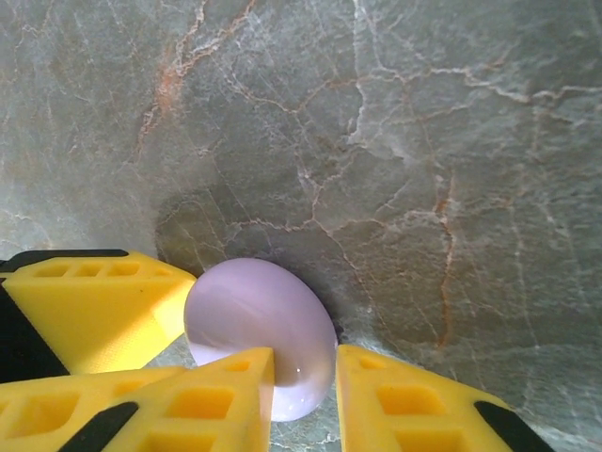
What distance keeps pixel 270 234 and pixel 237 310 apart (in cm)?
2.4

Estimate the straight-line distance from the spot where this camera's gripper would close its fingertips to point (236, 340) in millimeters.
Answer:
19

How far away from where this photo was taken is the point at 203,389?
0.229ft

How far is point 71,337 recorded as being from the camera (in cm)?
11.4

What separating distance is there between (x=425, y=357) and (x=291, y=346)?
3.3 cm

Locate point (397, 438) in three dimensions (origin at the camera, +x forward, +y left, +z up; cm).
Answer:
(5.6, -1.4, -3.3)

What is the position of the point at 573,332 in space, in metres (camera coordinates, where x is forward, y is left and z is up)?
(0.069, -0.051, -0.021)

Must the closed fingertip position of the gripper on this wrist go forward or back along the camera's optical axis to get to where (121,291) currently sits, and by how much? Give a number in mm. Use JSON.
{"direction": "forward", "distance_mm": 27}

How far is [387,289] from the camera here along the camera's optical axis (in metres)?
0.090

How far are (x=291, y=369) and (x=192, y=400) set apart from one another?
0.086 ft

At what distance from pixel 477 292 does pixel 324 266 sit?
38mm

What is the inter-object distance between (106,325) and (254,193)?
68mm

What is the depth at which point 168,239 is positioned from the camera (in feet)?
0.450

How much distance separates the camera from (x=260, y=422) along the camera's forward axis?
0.069 m

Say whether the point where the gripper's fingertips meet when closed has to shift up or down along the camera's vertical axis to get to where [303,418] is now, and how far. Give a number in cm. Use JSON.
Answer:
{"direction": "down", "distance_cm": 3.4}

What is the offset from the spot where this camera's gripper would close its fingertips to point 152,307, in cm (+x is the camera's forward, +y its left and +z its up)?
(3.0, 5.2, 0.7)

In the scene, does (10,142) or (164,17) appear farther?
(10,142)

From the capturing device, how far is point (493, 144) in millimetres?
65

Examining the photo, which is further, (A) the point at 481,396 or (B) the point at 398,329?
(B) the point at 398,329

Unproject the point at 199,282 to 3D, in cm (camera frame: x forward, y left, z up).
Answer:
(10.4, 3.0, -1.7)

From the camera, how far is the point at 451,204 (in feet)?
0.240

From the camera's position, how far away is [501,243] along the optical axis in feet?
0.231

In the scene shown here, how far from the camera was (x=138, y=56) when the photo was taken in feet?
0.360

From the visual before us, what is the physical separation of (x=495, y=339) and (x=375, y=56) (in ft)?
0.210

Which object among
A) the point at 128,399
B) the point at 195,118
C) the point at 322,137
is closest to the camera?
the point at 128,399

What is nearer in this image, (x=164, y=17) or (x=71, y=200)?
(x=164, y=17)

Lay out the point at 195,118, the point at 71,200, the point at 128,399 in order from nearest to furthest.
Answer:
the point at 128,399
the point at 195,118
the point at 71,200
